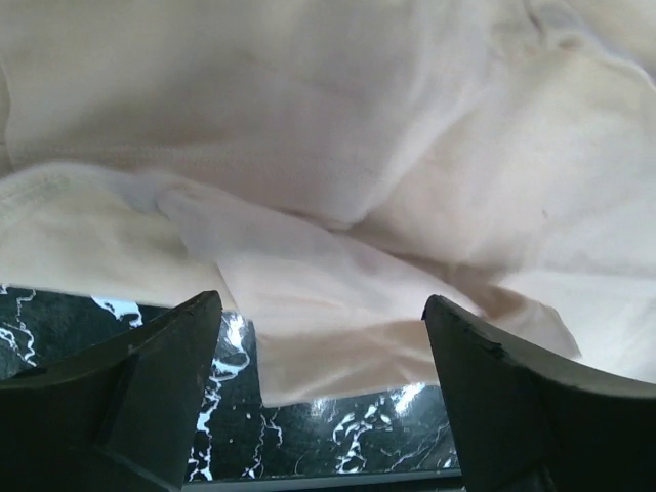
Along the approach direction, how far is the cloth at pixel (391,153) past the fingertips? Round it.
=> The fingertips would come level with the cloth at pixel (391,153) after a forward move of 0.08 meters.
Is the cloth at pixel (391,153) found on the right side of the jaws from the camera's view? (yes/no)
=> yes
